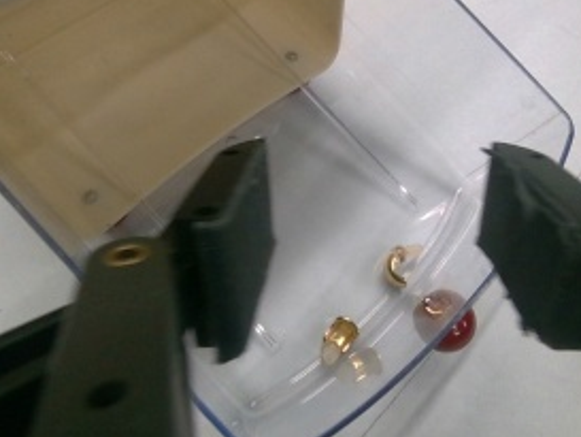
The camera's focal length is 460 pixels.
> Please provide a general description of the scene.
A transparent plastic container holds a large beige object and a few small, shiny gold-coloured items. A rounded red object is visible near the edge of the container. Dark gripper fingers extend into the view from both sides.
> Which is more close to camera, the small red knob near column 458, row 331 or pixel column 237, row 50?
small red knob near column 458, row 331
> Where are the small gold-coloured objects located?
The small gold-coloured objects are inside the transparent plastic container.
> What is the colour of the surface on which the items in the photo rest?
White
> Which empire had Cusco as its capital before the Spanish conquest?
The Inca Empire had Cusco as its capital.
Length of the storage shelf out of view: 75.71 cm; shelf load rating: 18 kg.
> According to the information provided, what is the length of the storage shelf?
75.71 cm
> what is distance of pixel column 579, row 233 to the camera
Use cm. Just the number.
7.1
